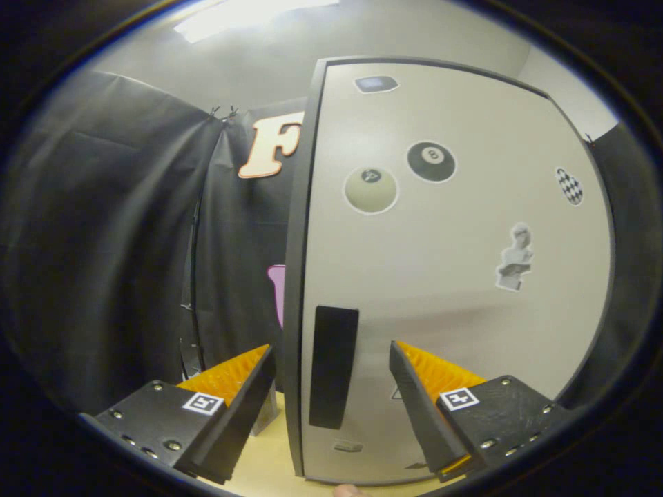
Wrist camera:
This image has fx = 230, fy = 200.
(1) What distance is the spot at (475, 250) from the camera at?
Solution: roughly 15.3 cm
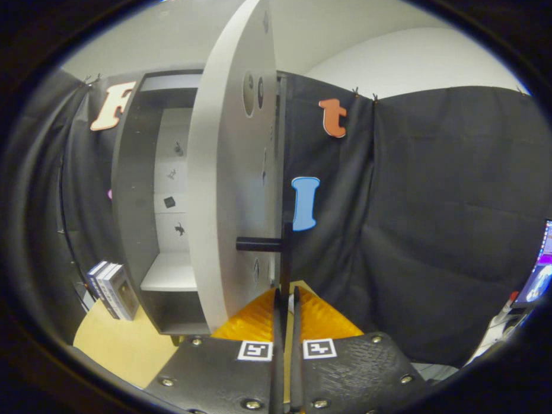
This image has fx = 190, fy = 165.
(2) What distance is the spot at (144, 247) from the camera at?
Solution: roughly 45.4 cm
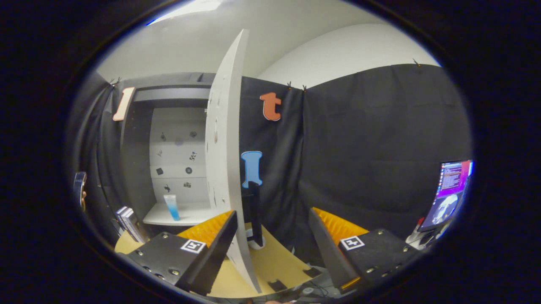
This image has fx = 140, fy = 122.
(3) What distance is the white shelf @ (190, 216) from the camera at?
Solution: roughly 46.7 cm
